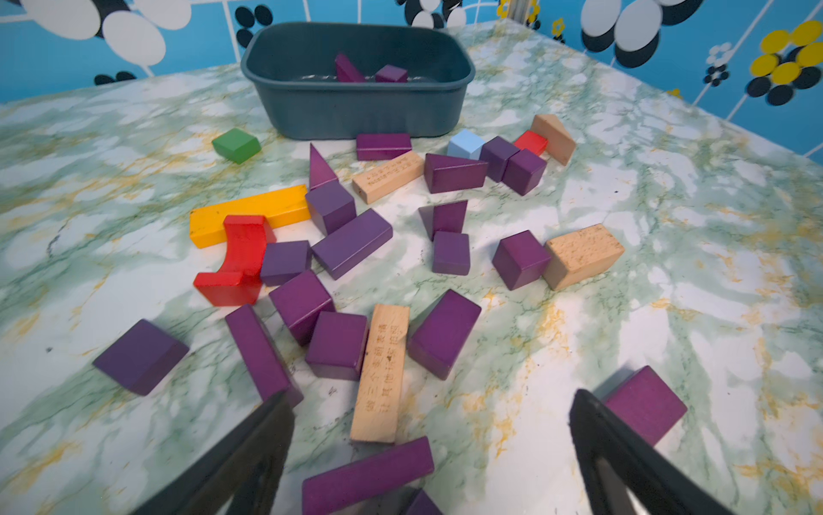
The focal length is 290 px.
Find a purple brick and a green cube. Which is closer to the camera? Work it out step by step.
Purple brick: pixel (144, 355), depth: about 16.9 cm
Green cube: pixel (235, 145), depth: about 29.0 cm
Compare the depths: 16.9 < 29.0
Closer to the camera: purple brick
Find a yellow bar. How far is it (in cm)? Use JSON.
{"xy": [284, 208], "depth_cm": 24.6}
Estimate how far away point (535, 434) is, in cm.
17.4
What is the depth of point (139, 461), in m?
0.152
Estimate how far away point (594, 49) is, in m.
0.623
